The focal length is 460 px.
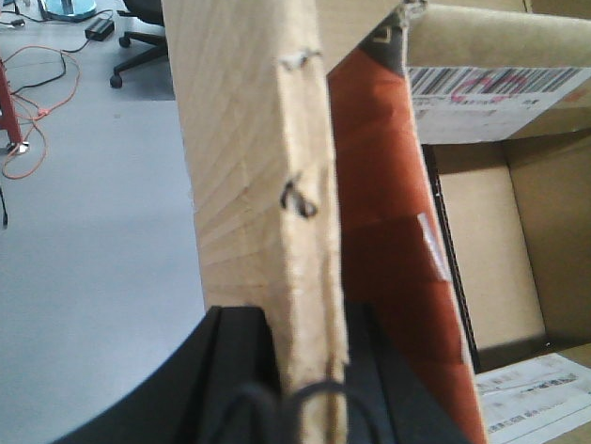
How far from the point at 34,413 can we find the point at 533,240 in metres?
1.089

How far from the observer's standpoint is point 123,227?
1.194 m

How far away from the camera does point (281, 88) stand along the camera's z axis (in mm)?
92

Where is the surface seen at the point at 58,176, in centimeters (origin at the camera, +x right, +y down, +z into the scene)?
(-62.1, -12.0, 120.5)

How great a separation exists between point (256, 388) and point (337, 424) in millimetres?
15

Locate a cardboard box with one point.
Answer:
(246,137)

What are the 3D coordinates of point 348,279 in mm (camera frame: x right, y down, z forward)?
(20, 22, 180)

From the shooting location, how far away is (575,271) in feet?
1.015

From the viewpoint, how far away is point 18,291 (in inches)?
42.79

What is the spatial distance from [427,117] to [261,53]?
0.554 ft

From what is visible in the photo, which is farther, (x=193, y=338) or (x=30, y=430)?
(x=30, y=430)

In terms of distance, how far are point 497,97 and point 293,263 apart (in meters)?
0.197

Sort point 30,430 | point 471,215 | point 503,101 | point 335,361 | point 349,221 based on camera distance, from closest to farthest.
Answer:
point 335,361 < point 349,221 < point 503,101 < point 471,215 < point 30,430

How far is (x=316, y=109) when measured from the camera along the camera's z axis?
93 millimetres

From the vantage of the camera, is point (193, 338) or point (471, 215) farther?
point (471, 215)

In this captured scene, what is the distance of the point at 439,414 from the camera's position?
0.073 meters

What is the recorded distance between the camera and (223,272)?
0.529 ft

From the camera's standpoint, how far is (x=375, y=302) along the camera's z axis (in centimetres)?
16.0
